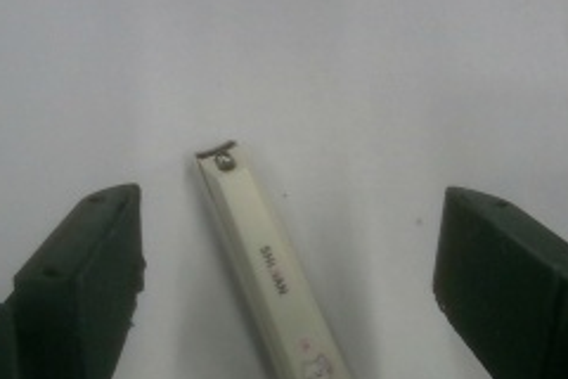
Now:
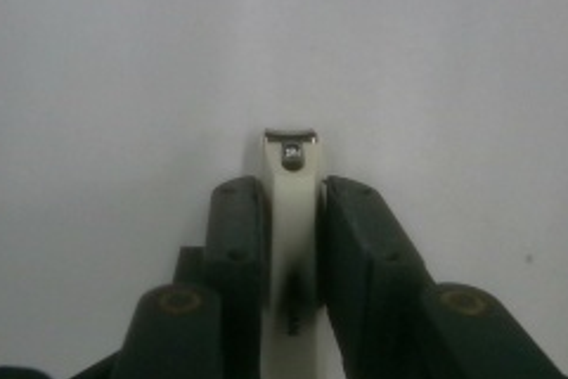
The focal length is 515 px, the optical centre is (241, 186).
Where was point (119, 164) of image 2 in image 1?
[67, 195]
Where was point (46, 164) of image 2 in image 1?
[1, 205]
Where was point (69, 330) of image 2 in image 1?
hidden
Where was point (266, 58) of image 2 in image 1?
[182, 94]
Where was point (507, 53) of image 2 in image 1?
[371, 68]
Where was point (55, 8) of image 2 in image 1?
out of view
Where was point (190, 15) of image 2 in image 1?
[115, 68]
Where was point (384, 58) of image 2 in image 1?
[277, 83]
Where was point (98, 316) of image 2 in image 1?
hidden
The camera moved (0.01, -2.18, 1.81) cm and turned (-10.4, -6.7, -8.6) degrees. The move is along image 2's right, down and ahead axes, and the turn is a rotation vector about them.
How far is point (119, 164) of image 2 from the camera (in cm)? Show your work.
Same point in image 1: (67, 195)
Lens distortion: small
Without the rotation = (67, 195) rotated by (10.4, 6.7, 8.6) degrees = (137, 81)
Parallax in y = 81 - 164 = -83 px
Pixels from centre = 81 - 186 = -105 px
Depth = (focal length × move down - pixels from centre × move ahead) / parallax = (515 × (-2.18) - (-105) × 1.81) / (-83) = (-1122.7 - (-190.05)) / (-83) = -932.65 / (-83) = 11.2 cm
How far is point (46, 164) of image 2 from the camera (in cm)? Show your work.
Same point in image 1: (1, 205)
Lens distortion: small
Without the rotation = (1, 205) rotated by (10.4, 6.7, 8.6) degrees = (74, 82)
Parallax in y = 82 - 164 = -82 px
Pixels from centre = 82 - 186 = -104 px
Depth = (focal length × move down - pixels from centre × move ahead) / parallax = (515 × (-2.18) - (-104) × 1.81) / (-82) = (-1122.7 - (-188.24)) / (-82) = -934.46 / (-82) = 11.4 cm
